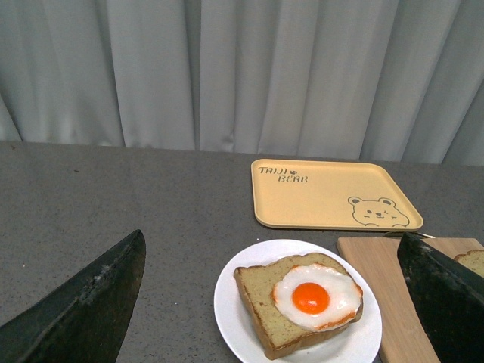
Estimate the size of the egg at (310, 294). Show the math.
Actual span: about 8.8 cm
Edges: (281, 280), (355, 316)
Span in the image = sqrt((355 - 281)^2 + (316 - 280)^2) = 82 px
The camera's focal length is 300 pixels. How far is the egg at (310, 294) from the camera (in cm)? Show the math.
Depth = focal length * actual span / span in the image = 300 * 8.8 / 82 = 32.2 cm
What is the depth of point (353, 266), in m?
0.438
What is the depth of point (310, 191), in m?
0.624
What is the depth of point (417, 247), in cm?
8.9
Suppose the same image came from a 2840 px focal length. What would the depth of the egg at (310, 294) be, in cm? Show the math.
Depth = focal length * actual span / span in the image = 2840 * 8.8 / 82 = 304.8 cm
